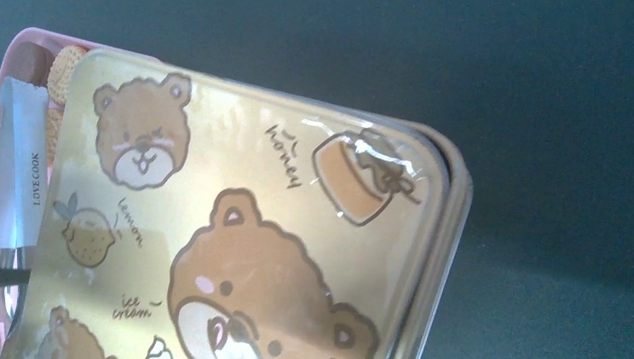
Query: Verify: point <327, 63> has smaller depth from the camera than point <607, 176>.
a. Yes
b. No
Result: b.
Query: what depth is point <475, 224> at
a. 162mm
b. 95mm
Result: a.
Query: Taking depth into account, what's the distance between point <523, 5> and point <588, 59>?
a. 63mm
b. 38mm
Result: b.
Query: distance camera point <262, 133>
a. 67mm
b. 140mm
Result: b.
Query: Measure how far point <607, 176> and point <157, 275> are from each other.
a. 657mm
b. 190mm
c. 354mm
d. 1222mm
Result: b.
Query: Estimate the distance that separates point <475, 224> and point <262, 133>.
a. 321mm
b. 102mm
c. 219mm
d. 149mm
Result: b.
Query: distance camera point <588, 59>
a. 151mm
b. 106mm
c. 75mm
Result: a.
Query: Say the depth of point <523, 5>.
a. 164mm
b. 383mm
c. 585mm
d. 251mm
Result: a.
